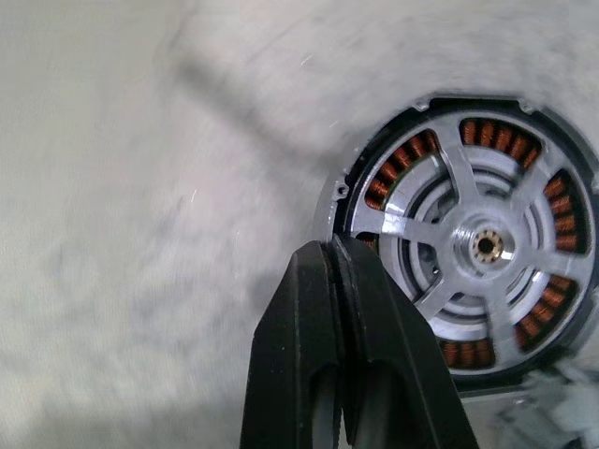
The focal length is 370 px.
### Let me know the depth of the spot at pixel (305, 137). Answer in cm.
14.3 cm

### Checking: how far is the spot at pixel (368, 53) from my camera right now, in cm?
14.7 cm

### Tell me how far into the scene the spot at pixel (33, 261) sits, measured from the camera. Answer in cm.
13.6 cm

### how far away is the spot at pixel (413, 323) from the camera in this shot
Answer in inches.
2.5 in

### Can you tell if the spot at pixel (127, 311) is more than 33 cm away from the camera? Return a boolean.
False

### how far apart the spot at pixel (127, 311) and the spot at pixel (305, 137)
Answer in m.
0.095 m

